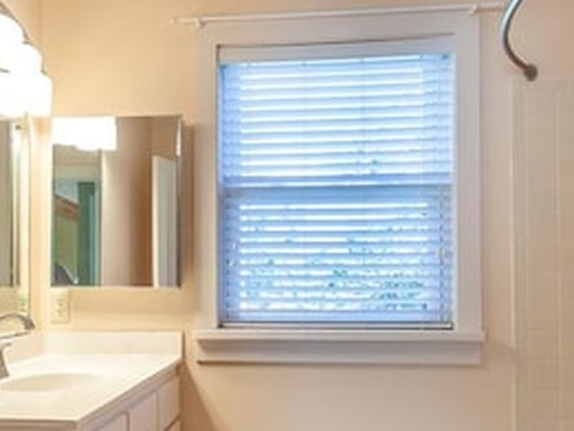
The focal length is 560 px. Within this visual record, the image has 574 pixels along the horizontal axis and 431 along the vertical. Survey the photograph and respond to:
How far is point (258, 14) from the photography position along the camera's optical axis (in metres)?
2.30

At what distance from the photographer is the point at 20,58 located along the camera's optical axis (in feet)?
6.34

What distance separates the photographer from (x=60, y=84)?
7.39ft

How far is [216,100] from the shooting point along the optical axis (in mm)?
2254

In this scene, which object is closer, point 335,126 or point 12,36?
point 12,36

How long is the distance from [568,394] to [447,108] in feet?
3.71

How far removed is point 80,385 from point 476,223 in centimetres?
151

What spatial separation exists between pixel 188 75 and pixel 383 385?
1.42 meters

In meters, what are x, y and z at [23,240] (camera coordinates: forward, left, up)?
(2.04, 1.02, -0.10)

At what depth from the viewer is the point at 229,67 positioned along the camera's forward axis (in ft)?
7.57

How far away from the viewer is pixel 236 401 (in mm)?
2110

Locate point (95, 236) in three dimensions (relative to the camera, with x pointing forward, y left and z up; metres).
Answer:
(2.11, 0.75, -0.09)

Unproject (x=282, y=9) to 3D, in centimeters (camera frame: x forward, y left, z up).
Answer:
(231, 4, 78)

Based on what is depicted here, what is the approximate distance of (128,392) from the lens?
1.45 metres

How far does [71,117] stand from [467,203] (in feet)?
5.06

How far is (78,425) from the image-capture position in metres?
1.10

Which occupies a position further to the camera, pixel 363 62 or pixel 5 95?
pixel 363 62

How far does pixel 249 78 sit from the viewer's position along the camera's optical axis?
7.58ft

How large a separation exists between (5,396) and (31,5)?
1.58 m

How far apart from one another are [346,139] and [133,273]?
98 cm
